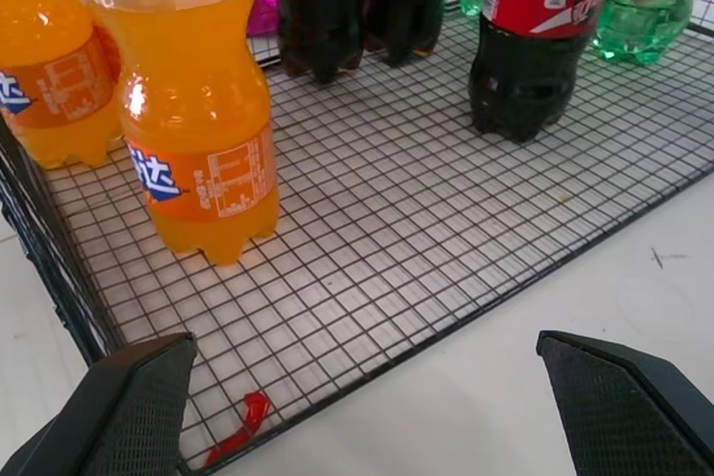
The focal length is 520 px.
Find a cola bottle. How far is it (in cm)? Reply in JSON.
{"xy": [536, 25], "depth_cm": 25.5}
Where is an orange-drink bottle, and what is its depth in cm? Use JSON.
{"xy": [195, 112], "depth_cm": 19.0}
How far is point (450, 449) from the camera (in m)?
0.19
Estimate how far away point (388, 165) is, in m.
0.30
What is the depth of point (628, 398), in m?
0.07
